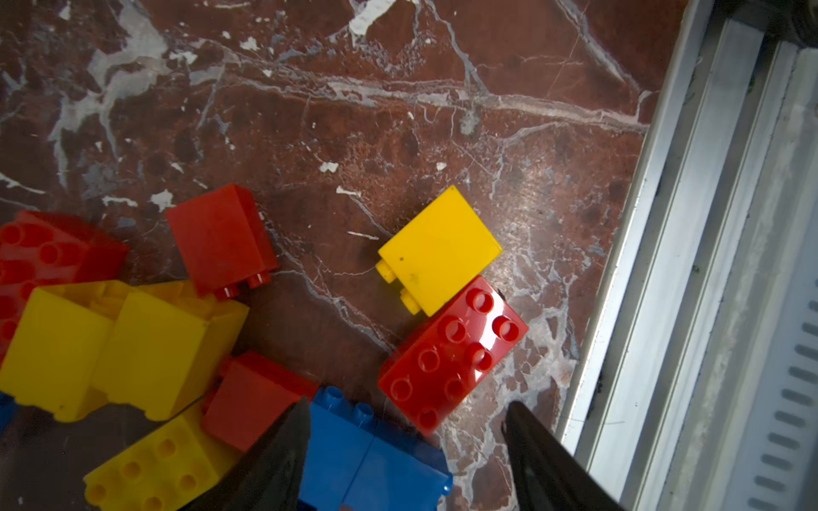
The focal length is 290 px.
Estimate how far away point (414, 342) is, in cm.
12.5
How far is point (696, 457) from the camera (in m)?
0.145
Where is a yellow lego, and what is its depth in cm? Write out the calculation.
Pixel: (444, 247)
Opposite edges: (402, 284), (478, 218)
Apparent size = √((478 - 402)² + (284 - 218)²) = 101 px
Physical size ≈ 3.9 cm
Depth = focal length × physical size / apparent size = 290 × 3.9 / 101 = 11.2 cm
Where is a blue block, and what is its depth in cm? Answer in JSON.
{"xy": [342, 430], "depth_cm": 12.7}
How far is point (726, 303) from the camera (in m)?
0.147
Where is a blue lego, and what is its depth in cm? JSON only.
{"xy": [370, 469], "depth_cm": 12.8}
